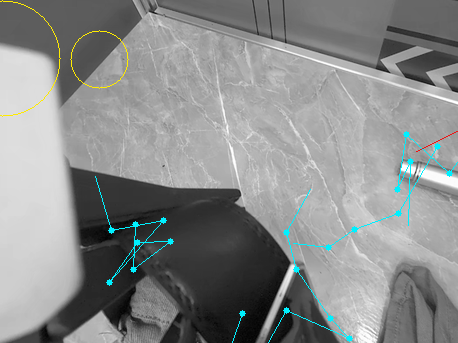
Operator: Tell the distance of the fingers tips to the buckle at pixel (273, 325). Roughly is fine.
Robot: around 1 centimeter
